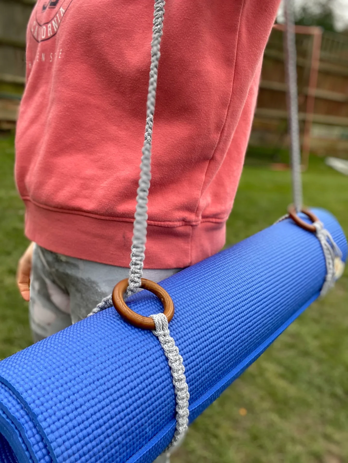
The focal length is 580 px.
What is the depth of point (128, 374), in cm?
59.8
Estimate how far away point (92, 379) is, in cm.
57.9
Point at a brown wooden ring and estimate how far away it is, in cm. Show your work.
Location: (135, 316)
Edges: (112, 299), (173, 309)
Span in pixels = sqrt((173 - 112)^2 + (309 - 299)^2) = 62 px
Physical span ≈ 6.8 cm
Depth = focal length * physical span / span in pixels = 580 * 6.8 / 62 = 63.6 cm
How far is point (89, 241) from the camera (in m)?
0.730
